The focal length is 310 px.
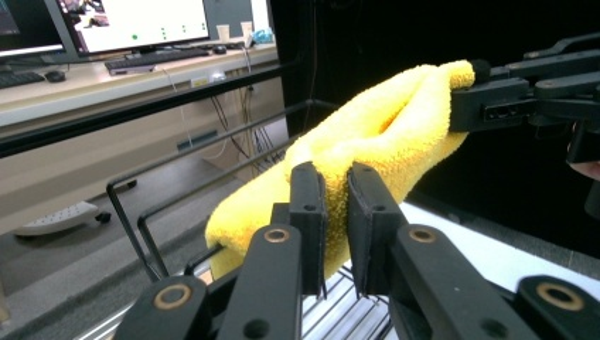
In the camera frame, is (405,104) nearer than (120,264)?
Yes

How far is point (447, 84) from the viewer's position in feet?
0.493

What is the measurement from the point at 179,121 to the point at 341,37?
80.8cm

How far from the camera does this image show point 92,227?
156.3 cm

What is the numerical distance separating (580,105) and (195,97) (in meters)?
1.040

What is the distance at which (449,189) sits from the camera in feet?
4.047

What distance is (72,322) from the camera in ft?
3.672

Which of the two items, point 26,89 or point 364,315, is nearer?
point 364,315

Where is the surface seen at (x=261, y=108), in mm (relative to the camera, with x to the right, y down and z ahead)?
(-212, -334, 1661)

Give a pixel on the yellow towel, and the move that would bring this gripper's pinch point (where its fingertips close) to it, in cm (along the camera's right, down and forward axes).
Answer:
(367, 149), offset (1.4, -1.5, -0.4)

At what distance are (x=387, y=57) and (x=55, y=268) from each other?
1688mm

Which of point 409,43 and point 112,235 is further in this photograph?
point 112,235

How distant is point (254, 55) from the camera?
1.500 m

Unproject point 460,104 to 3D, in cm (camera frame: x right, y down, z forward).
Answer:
(8.1, -3.3, 15.5)

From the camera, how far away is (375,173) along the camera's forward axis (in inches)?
3.81

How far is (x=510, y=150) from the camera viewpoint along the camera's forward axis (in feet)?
3.342

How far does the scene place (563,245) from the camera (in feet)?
3.354

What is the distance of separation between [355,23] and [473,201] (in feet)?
2.838
